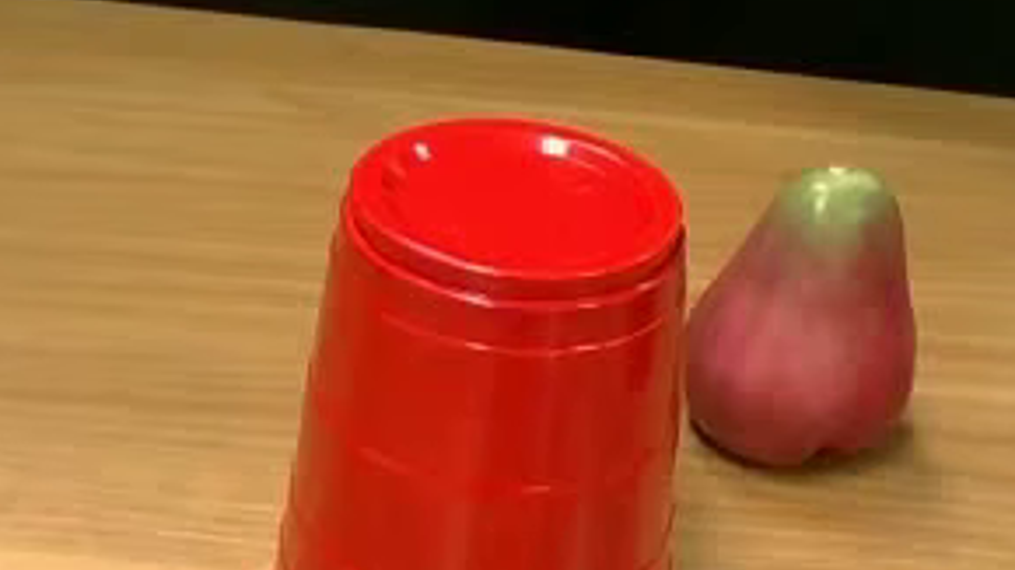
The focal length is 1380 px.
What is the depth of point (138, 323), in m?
0.39
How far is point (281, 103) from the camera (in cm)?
52.9
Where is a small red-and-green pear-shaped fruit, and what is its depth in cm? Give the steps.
Position in the image: (806, 330)
Edges: (801, 176), (801, 459)
Apparent span = 459 − 176 = 283 px
True span ≈ 7.4 cm
Distance = focal length × true span ÷ apparent span = 1380 × 7.4 ÷ 283 = 36.1 cm
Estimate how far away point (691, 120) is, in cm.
55.8
